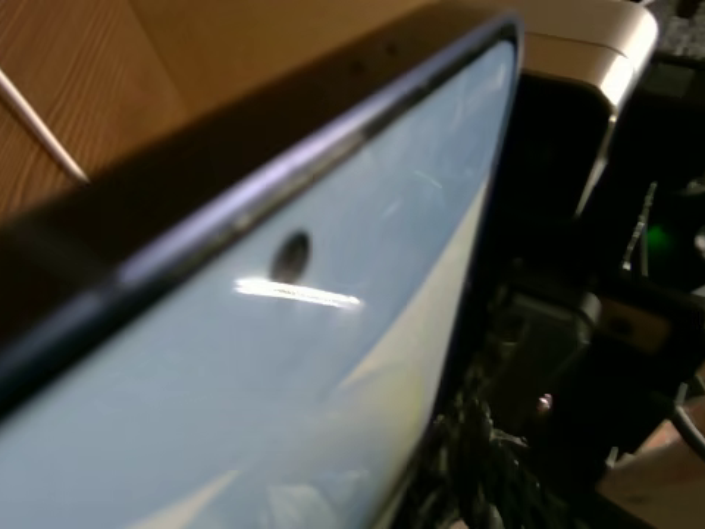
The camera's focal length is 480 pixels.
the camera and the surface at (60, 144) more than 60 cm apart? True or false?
false

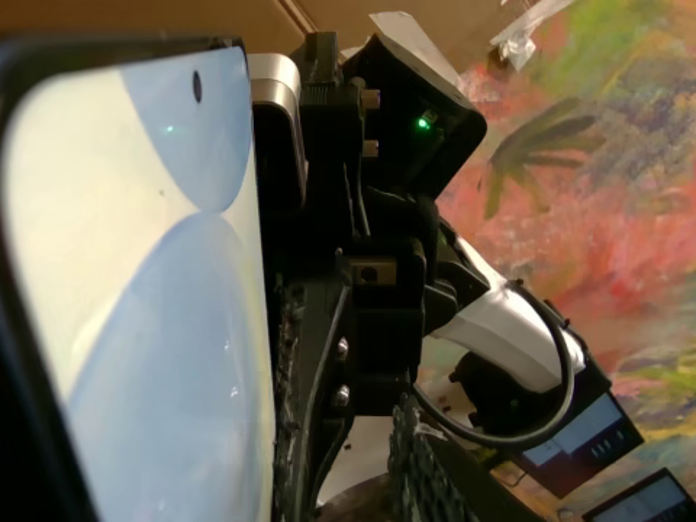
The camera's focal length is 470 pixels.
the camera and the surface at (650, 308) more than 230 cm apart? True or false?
false

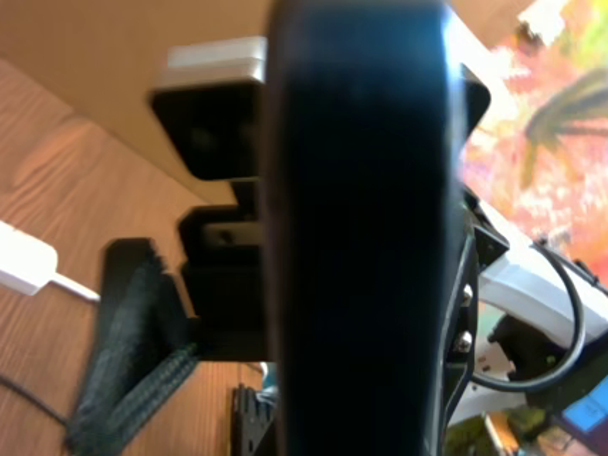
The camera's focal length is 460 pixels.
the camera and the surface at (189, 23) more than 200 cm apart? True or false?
false

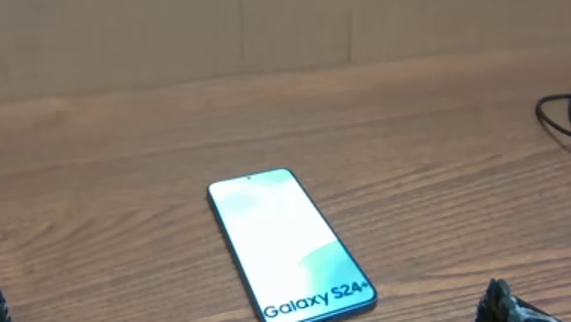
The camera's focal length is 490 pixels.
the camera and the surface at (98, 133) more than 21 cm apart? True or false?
true

